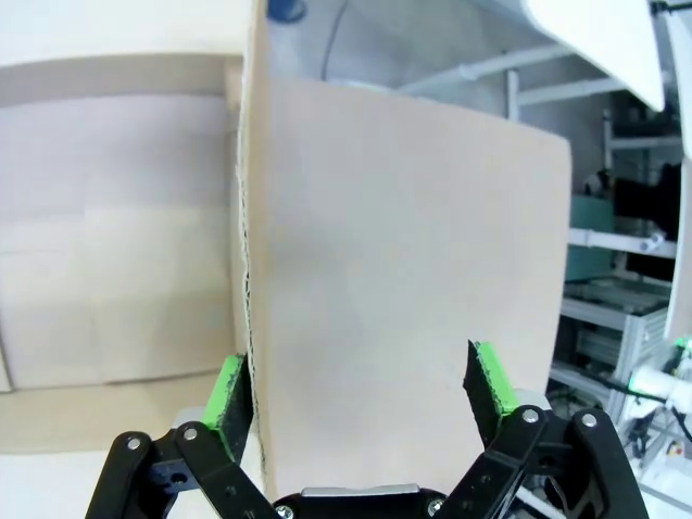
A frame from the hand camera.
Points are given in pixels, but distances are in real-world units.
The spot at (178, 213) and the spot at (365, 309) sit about 20.4 cm from each other.
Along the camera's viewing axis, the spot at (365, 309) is 39.9 cm out.
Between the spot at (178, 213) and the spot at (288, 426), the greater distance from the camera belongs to the spot at (288, 426).
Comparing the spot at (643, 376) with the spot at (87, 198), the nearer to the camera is the spot at (87, 198).
